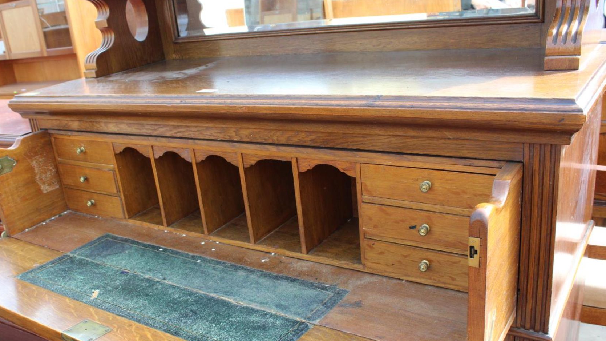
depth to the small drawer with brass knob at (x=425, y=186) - 67.3 inches.
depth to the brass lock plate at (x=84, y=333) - 70.3 inches.
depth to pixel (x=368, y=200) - 71.2 inches.
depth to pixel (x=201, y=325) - 69.7 inches.
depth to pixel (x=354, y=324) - 67.6 inches.
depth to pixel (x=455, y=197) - 66.7 inches.
